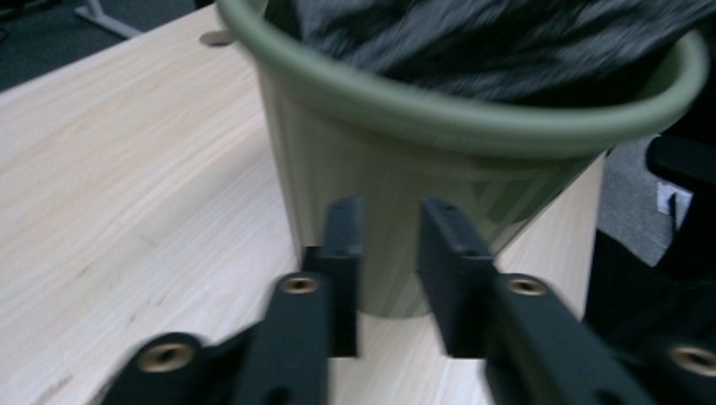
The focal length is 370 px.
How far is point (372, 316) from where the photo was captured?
10.68 inches

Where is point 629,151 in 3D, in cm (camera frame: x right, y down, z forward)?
(106.7, -20.4, 143.1)

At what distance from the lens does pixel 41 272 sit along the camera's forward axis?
268 mm

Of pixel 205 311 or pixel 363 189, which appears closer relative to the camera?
pixel 363 189

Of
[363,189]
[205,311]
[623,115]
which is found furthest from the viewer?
[205,311]

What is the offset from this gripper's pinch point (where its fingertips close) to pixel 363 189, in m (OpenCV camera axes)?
(-0.007, -0.013, 0.044)

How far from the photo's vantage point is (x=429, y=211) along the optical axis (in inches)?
3.73

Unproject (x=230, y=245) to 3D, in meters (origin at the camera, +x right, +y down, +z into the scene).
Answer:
(-0.104, 0.035, 0.298)

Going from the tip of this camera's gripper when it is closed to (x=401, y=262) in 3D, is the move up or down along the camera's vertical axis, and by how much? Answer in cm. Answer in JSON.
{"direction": "down", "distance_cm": 2.4}

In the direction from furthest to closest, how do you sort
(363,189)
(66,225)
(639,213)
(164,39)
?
(639,213) → (164,39) → (66,225) → (363,189)

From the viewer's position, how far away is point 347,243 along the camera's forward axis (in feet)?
0.268

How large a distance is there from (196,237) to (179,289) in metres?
0.047

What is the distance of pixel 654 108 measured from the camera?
12.3 centimetres

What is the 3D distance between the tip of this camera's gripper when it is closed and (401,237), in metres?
0.065

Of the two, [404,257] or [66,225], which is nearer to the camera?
[404,257]

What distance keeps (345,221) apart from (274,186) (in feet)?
0.864

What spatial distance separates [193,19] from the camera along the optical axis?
1.753 feet

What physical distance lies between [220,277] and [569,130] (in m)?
0.251

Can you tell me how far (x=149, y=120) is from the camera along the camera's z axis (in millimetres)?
386

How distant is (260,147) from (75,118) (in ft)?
0.642

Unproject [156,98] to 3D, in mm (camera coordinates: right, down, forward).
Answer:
(-227, -117, 410)

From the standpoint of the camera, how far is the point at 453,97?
0.602ft

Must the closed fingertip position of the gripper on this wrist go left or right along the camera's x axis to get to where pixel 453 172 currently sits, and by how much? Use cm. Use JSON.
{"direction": "right", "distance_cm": 2.6}

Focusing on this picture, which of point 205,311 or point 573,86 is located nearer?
point 573,86

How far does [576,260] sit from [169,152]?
39.2 centimetres

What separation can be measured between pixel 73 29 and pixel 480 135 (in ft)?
7.593

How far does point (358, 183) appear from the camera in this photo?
156 mm
